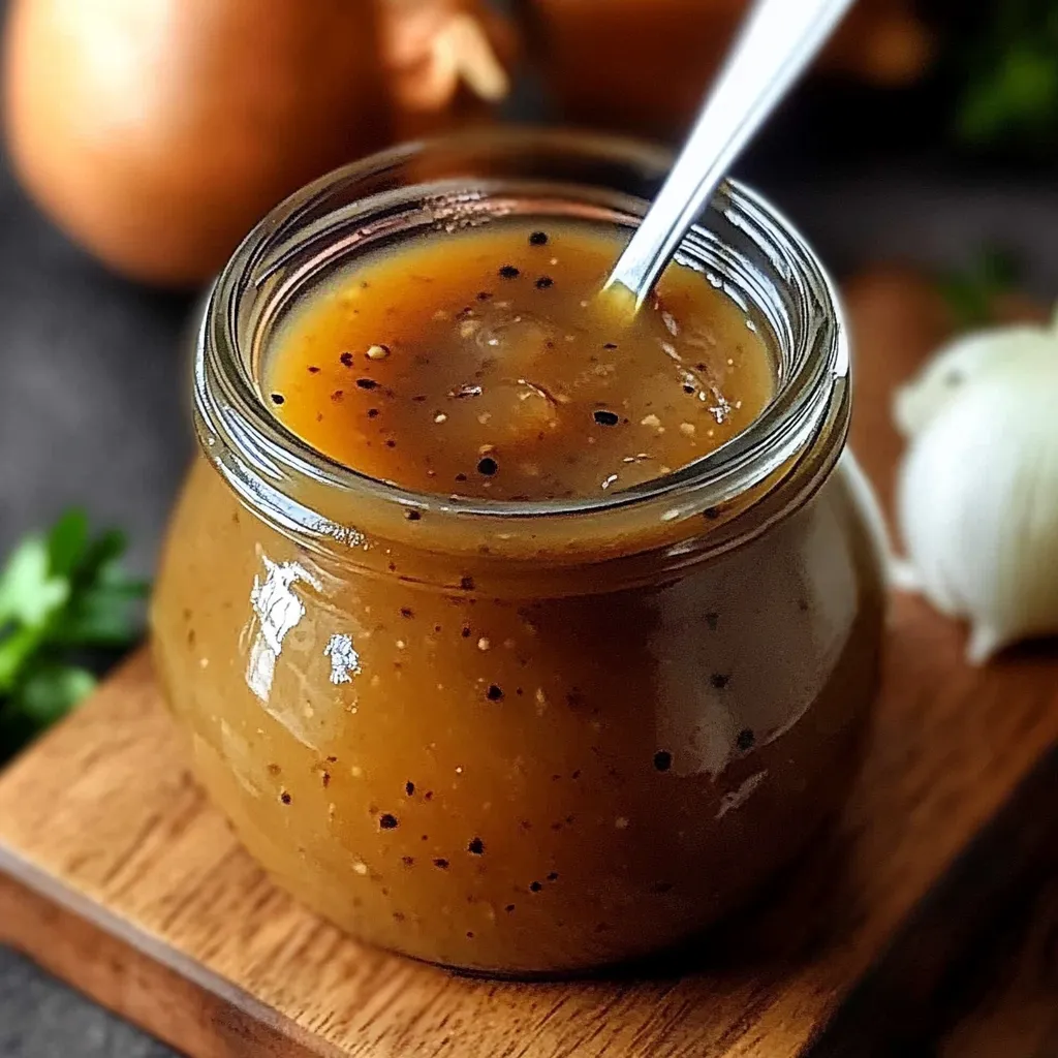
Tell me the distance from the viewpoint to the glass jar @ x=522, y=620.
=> Roughly 28.3 centimetres.
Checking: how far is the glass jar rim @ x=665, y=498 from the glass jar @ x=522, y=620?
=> Roughly 2.2 centimetres.
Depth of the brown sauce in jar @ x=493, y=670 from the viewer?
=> Roughly 28.4 centimetres.
